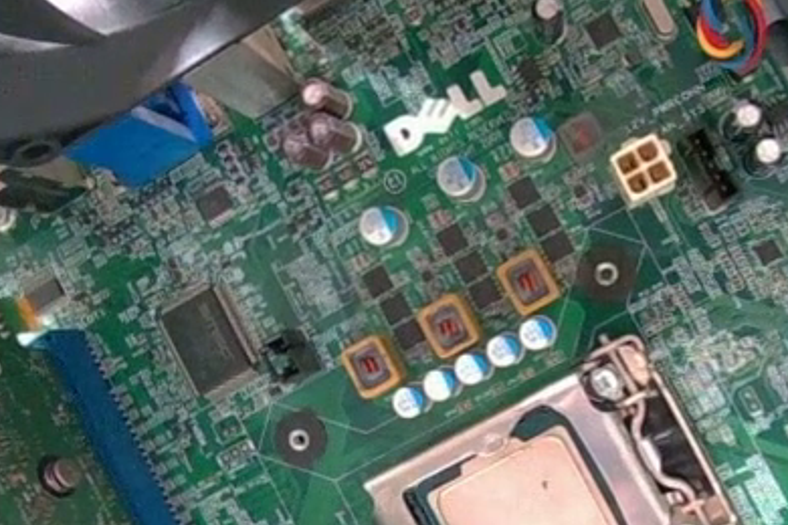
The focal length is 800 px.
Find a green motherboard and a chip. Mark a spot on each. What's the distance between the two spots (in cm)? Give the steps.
Green motherboard: at (237, 303), depth ≈ 17.7 cm
Chip: at (201, 328), depth ≈ 17.6 cm
Difference across the image ≈ 1.0 cm
Depth difference = 17.7 - 17.6 = 0.1 cm
Straight-line distance = √(difference across the image² + depth difference²) = √(1.0² + 0.1²) = 1.0 cm
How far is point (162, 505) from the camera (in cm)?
17.8
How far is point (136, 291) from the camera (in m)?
0.180
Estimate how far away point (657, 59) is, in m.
0.163
